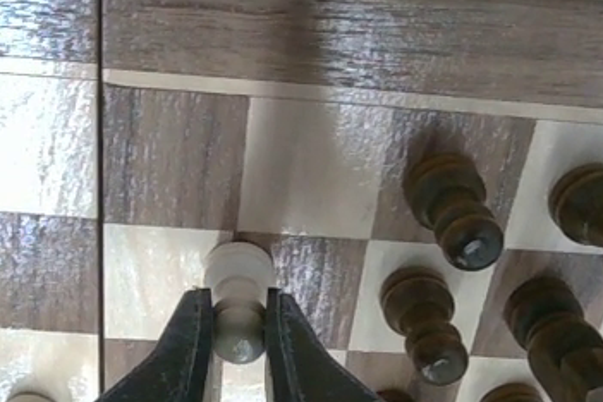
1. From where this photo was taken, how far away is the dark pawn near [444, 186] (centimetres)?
14.7 centimetres
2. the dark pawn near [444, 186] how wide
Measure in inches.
0.5 inches
